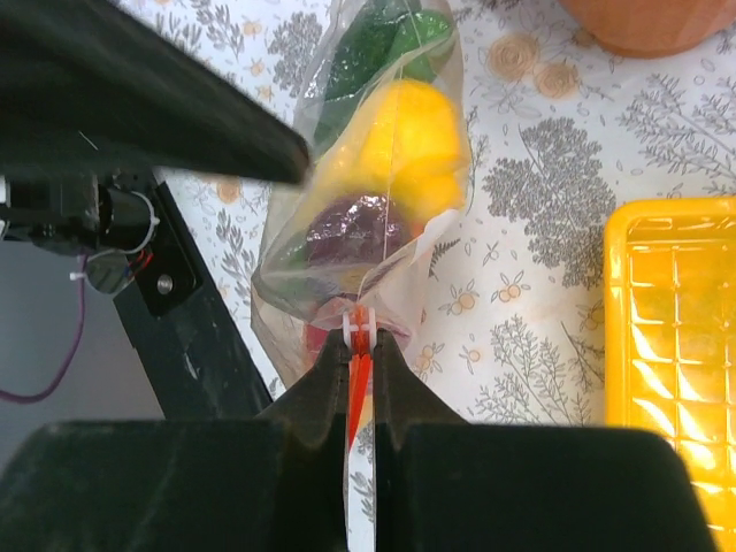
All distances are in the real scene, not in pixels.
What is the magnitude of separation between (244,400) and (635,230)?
0.351 m

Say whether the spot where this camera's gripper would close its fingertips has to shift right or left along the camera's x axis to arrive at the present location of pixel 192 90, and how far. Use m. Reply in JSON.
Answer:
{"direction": "left", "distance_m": 0.023}

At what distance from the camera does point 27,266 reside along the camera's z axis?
1.825 feet

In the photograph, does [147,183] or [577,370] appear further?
[147,183]

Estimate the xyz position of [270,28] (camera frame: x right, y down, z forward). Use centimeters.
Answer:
(-9.8, -25.3, 44.8)

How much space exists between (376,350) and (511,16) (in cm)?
35.3

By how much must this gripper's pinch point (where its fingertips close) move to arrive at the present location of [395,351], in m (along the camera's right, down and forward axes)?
(0.008, -0.001, -0.029)

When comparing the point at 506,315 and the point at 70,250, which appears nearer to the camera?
the point at 506,315

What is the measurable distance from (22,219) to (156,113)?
14.31 inches

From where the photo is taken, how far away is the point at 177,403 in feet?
1.489

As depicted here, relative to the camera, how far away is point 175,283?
0.463 m

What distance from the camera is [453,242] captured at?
0.364m

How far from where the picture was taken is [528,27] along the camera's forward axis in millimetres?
356

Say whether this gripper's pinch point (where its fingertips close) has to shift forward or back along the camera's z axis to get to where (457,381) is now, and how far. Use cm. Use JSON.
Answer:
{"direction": "forward", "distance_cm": 20.6}

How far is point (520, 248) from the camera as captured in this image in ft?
1.133

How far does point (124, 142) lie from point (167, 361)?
0.430 metres

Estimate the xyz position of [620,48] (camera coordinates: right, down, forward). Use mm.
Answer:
(179, -165, 317)

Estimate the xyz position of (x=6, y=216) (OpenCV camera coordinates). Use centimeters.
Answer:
(-27.4, -4.9, 33.8)

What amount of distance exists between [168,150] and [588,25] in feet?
1.110

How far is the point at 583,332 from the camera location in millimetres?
325

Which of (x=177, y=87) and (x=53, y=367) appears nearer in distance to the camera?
(x=177, y=87)

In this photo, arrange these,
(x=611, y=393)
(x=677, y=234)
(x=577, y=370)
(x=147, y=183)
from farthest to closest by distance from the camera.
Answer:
1. (x=147, y=183)
2. (x=577, y=370)
3. (x=677, y=234)
4. (x=611, y=393)

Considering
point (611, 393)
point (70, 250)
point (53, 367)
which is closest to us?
point (611, 393)

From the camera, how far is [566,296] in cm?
33.1

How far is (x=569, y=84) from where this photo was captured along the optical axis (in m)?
0.341

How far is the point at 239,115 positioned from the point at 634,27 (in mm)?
312

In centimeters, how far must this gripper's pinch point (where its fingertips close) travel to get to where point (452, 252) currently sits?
23.0
